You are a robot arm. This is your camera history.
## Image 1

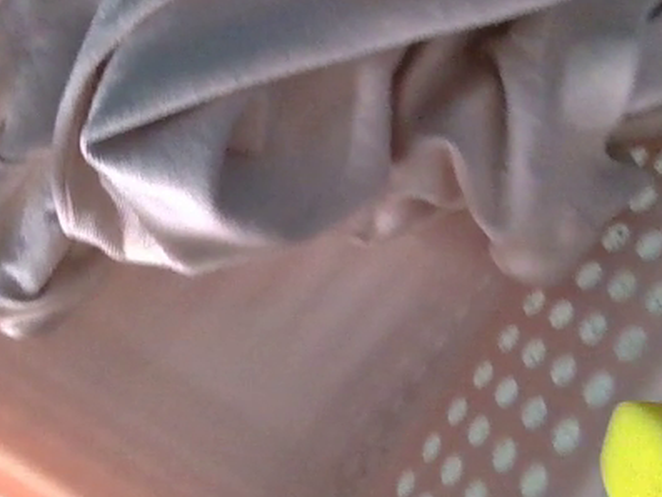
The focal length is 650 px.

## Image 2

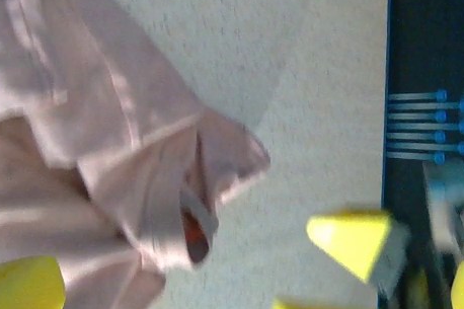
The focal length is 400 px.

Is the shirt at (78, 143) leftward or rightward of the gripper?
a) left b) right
a

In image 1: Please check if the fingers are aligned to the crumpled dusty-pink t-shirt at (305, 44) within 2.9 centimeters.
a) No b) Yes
a

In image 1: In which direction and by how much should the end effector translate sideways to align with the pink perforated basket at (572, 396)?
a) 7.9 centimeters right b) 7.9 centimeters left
a

